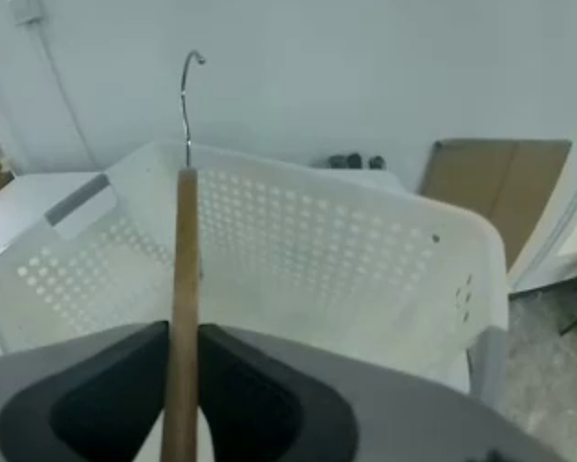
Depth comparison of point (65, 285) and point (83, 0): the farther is point (83, 0).
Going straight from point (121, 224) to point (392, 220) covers 28.6 cm.
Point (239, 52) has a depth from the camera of 55.8 cm.
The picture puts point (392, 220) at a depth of 25.2 cm.
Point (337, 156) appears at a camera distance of 78.0 cm.
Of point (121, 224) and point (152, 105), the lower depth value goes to point (121, 224).
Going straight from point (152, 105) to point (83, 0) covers 33.0 cm.
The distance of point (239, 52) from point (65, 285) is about 59.7 cm.
